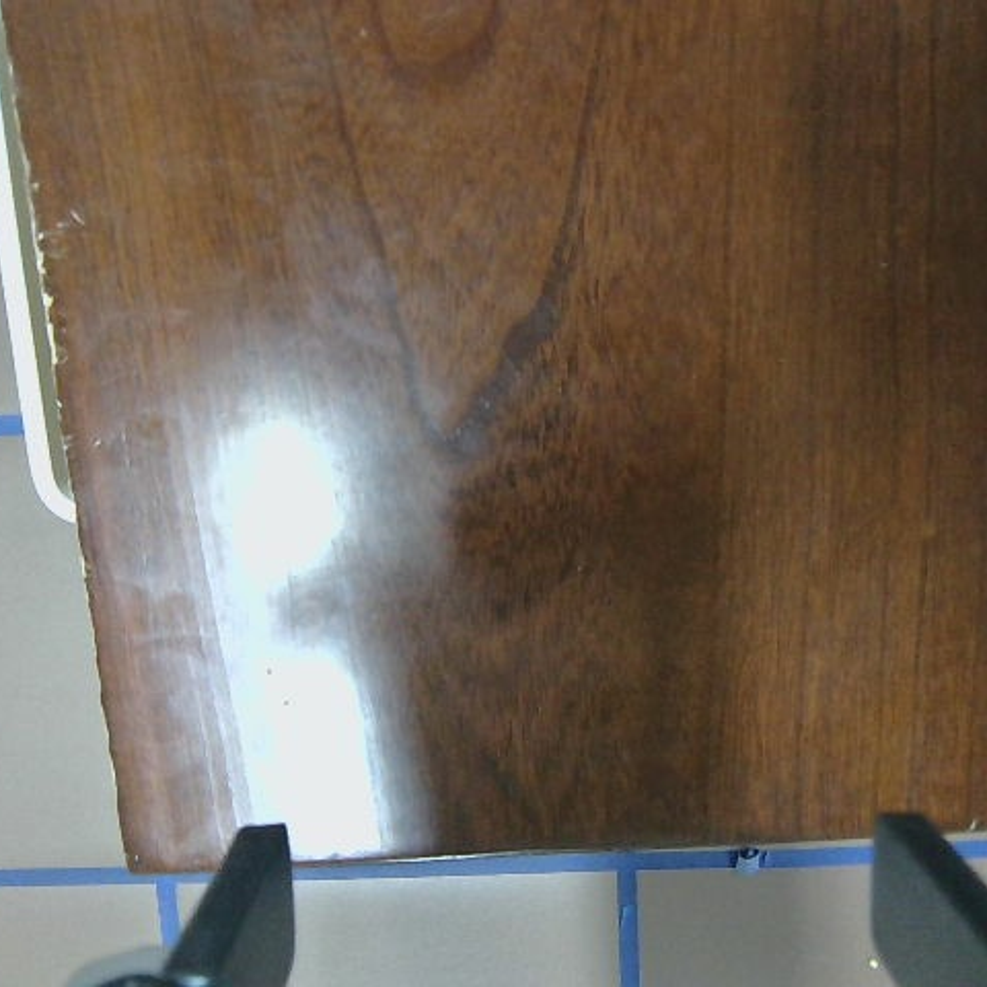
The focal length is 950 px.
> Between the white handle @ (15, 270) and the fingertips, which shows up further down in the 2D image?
the fingertips
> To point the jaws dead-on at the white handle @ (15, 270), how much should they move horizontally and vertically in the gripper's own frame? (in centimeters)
left 16.4 cm, then up 11.2 cm
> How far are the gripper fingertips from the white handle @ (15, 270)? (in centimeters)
24.7 cm
